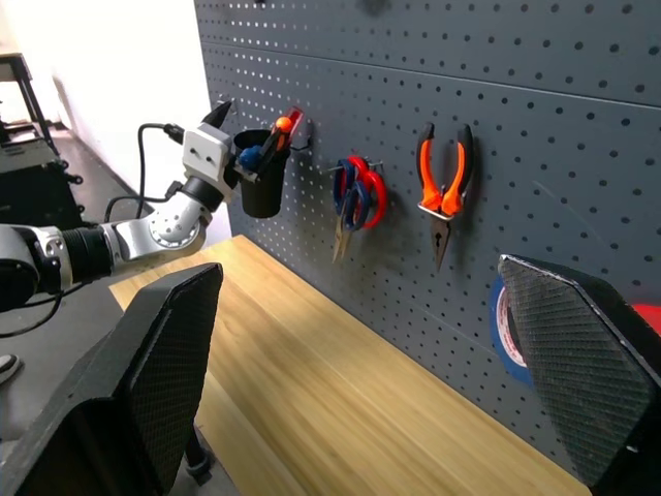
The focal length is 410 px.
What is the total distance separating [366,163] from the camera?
489 mm

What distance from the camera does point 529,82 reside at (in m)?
0.34

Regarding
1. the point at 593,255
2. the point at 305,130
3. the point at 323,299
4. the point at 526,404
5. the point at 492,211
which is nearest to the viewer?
the point at 593,255

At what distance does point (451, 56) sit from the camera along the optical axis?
389 millimetres

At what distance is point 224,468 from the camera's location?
0.48 m

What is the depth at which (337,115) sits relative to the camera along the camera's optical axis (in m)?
0.54

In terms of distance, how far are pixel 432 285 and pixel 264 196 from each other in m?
0.27

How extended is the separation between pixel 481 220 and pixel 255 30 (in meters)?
0.44

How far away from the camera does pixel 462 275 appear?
482mm

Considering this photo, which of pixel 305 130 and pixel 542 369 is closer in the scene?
pixel 542 369

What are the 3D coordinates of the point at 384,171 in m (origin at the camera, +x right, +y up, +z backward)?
(0.072, 0.094, -0.511)

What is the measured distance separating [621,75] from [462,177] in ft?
0.48

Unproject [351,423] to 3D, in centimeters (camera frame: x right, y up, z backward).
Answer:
(3.2, -22.8, -51.9)

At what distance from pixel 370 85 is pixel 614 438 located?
0.47 metres

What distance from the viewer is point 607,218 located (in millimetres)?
339

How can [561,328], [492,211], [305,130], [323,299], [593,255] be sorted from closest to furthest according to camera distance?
[561,328]
[593,255]
[492,211]
[305,130]
[323,299]

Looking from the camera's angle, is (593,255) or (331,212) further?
(331,212)

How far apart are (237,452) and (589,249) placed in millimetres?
444

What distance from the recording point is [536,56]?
0.33m

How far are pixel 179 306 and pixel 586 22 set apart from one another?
1.192 ft

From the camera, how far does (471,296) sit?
485 mm

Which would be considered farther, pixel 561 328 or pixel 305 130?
pixel 305 130

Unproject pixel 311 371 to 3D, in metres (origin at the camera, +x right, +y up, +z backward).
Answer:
(-0.023, -0.183, -0.589)
